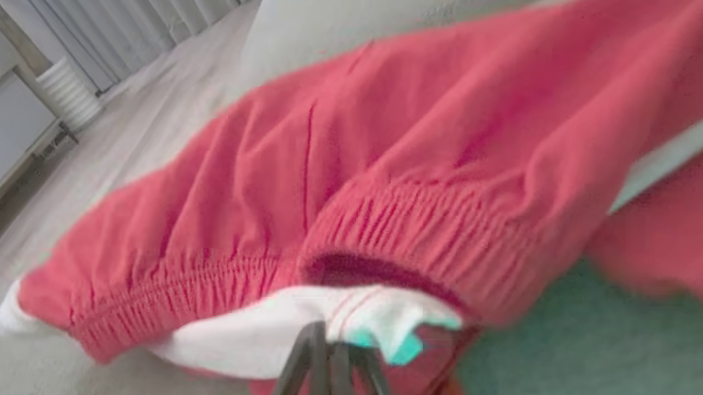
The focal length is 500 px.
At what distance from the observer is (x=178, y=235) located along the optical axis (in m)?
0.158

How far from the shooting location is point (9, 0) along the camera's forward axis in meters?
3.408

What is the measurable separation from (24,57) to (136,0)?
2.816 feet

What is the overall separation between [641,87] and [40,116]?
322.7 centimetres

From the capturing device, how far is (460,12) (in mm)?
513

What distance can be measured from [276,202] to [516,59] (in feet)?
0.243

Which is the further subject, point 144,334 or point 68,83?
point 68,83

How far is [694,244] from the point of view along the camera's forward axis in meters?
0.106

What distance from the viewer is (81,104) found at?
3210 millimetres

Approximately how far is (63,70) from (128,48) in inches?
28.56

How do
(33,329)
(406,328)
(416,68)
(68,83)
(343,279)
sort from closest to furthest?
(406,328) → (343,279) → (416,68) → (33,329) → (68,83)

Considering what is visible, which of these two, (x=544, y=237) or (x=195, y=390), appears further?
(x=195, y=390)

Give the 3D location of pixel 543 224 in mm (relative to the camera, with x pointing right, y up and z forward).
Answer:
(37, -5, 100)

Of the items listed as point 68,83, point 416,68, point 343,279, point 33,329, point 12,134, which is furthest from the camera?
point 68,83

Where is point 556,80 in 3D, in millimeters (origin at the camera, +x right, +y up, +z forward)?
(47, 26, 124)

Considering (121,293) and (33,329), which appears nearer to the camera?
(121,293)

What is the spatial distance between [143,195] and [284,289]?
0.078m

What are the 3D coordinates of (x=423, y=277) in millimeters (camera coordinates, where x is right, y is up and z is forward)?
(15, -17, 106)

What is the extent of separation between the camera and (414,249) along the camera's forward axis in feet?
0.345

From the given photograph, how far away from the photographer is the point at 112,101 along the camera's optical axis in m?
3.390

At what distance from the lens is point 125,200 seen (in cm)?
17.8

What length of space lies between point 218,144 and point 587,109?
0.109 m

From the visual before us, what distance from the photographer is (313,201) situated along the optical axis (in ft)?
0.477
